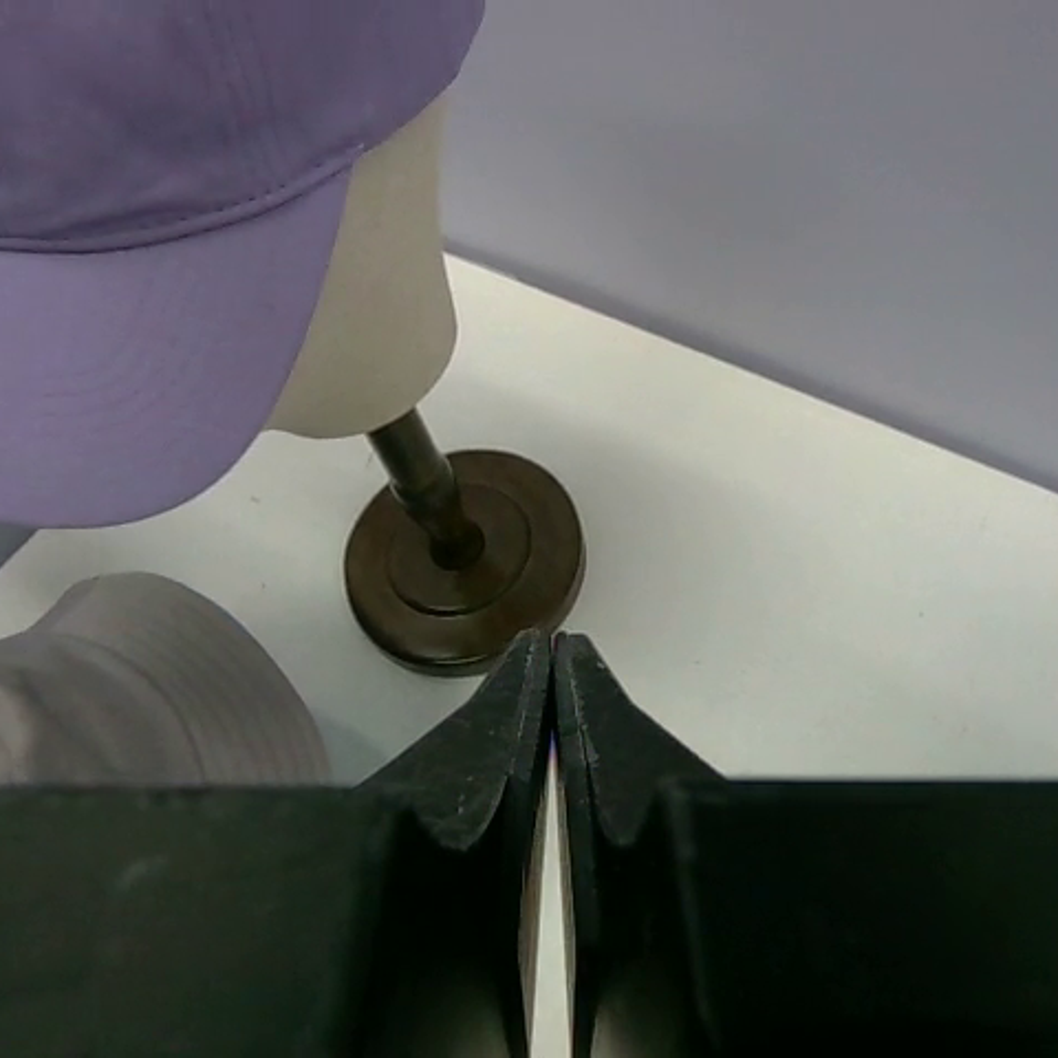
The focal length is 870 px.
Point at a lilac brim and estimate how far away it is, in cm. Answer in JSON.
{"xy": [80, 391], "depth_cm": 22.8}
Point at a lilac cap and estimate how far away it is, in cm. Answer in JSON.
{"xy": [113, 175], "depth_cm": 20.8}
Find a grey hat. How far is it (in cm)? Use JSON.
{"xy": [139, 684], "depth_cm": 33.6}
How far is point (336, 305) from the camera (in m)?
0.289
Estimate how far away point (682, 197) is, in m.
0.528
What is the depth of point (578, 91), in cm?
51.1
